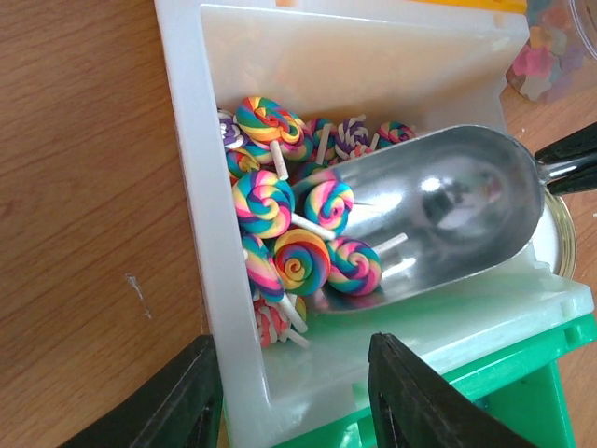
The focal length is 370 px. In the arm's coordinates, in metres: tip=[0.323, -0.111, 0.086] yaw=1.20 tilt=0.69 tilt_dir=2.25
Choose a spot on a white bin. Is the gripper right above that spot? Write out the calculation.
White bin: at (423, 65)
Going straight down, the gripper lands at: (262, 340)
Offset right in the image ≈ 0.064 m
Offset up in the image ≈ 0.109 m
Image right, in the arm's axes = (cos(yaw), sin(yaw)) = (cos(1.20), sin(1.20)) = (0.362, 0.932)
Image up, in the arm's axes = (-sin(yaw), cos(yaw)) = (-0.932, 0.362)
Move = offset right × image right + offset up × image up = 0.064 × (0.362, 0.932) + 0.109 × (-0.932, 0.362) = (-0.078, 0.099) m
Target = tip + move = (0.323, -0.111) + (-0.078, 0.099) = (0.245, -0.012) m
Distance to move = √((-0.078)² + 0.099²) = 0.126 m
Lined up (within 0.02 m)? 0.126 ≥ 0.02, so no
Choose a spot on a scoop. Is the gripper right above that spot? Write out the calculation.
Scoop: at (461, 189)
Going straight down, the gripper lands at: (262, 340)
Offset right in the image ≈ 0.083 m
Offset up in the image ≈ 0.058 m
Image right, in the arm's axes = (cos(yaw), sin(yaw)) = (cos(1.20), sin(1.20)) = (0.362, 0.932)
Image up, in the arm's axes = (-sin(yaw), cos(yaw)) = (-0.932, 0.362)
Move = offset right × image right + offset up × image up = 0.083 × (0.362, 0.932) + 0.058 × (-0.932, 0.362) = (-0.024, 0.098) m
Target = tip + move = (0.323, -0.111) + (-0.024, 0.098) = (0.299, -0.013) m
Distance to move = √((-0.024)² + 0.098²) = 0.101 m
Lined up (within 0.02 m)? 0.101 ≥ 0.02, so no
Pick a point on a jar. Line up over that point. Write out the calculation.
Jar: at (554, 67)
Going straight down, the gripper lands at: (262, 340)
Offset right in the image ≈ 0.208 m
Offset up in the image ≈ 0.163 m
Image right, in the arm's axes = (cos(yaw), sin(yaw)) = (cos(1.20), sin(1.20)) = (0.362, 0.932)
Image up, in the arm's axes = (-sin(yaw), cos(yaw)) = (-0.932, 0.362)
Move = offset right × image right + offset up × image up = 0.208 × (0.362, 0.932) + 0.163 × (-0.932, 0.362) = (-0.077, 0.253) m
Target = tip + move = (0.323, -0.111) + (-0.077, 0.253) = (0.246, 0.142) m
Distance to move = √((-0.077)² + 0.253²) = 0.264 m
Lined up before the move (within 0.02 m)? 0.264 ≥ 0.02, so no
